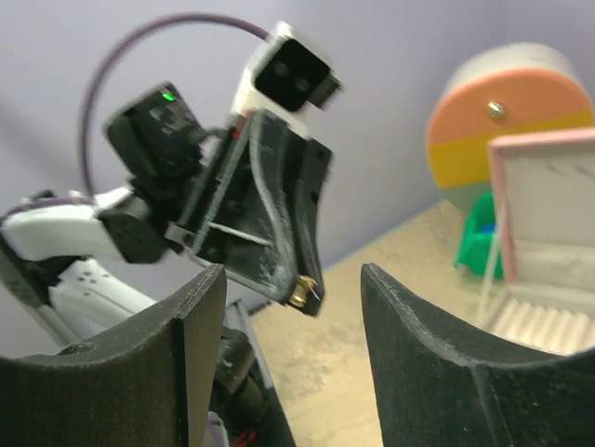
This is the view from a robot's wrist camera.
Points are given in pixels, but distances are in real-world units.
Please compute the straight-line distance between point x=422, y=27 and point x=397, y=217. Answer: 14.7 in.
Point x=456, y=128 from point x=167, y=97, distance? Answer: 18.4 in.
Point x=397, y=217 is how far from the camera? Answer: 34.5 in.
Give me the range from the camera to point x=167, y=97. Answer: 11.5 in.
Depth check: which is nearer the camera, point x=422, y=27 or point x=469, y=317? Answer: Point x=469, y=317.
How much farther away does point x=486, y=128 sit than point x=209, y=214? Answer: 14.0 in.
What's the camera depth reading for point x=456, y=128? Answer: 24.2 in.
